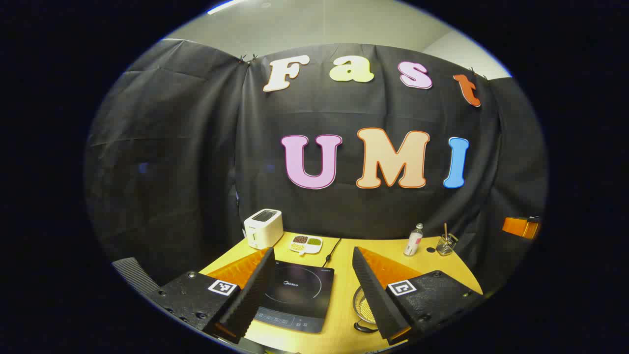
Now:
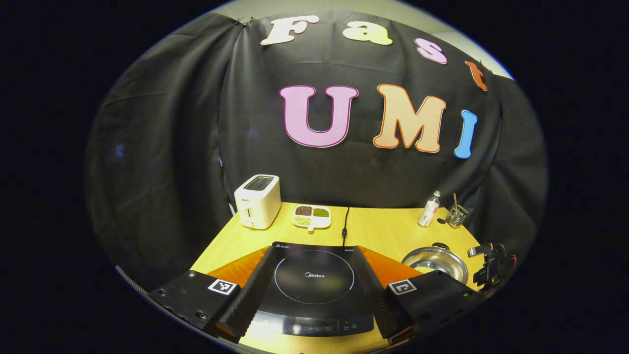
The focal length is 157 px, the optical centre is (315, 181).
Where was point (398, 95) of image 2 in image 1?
[378, 137]
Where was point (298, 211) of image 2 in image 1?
[295, 239]
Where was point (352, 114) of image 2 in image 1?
[338, 159]
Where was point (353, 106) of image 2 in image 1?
[338, 152]
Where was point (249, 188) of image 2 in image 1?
[256, 218]
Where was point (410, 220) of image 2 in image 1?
[395, 250]
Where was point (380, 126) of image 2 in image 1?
[362, 169]
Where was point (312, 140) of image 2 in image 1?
[307, 183]
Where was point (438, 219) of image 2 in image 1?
[428, 248]
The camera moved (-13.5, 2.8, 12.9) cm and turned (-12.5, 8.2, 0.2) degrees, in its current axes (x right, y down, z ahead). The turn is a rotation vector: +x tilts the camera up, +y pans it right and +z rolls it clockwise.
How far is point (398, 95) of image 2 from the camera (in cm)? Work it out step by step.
Match in image 1: (378, 137)
Lens distortion: too large to triangulate
Depth by eye ≈ 45.5 cm
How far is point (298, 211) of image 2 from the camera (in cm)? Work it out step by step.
Match in image 1: (295, 239)
Lens distortion: too large to triangulate
Depth by eye ≈ 63.8 cm
